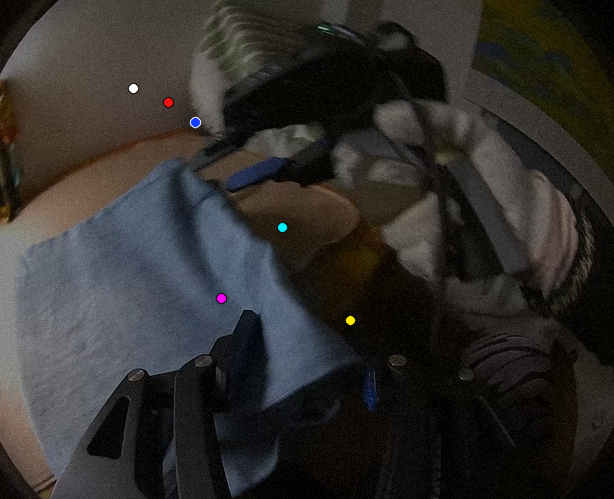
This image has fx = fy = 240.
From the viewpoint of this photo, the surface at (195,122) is 51.2 cm away.
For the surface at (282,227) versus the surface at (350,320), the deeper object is the surface at (282,227).
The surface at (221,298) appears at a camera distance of 12.4 cm.
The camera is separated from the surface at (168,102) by 43.1 cm.
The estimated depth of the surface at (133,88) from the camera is 33.3 cm.
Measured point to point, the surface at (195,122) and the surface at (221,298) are 59.1 cm apart.
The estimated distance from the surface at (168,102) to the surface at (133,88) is 11.2 cm.
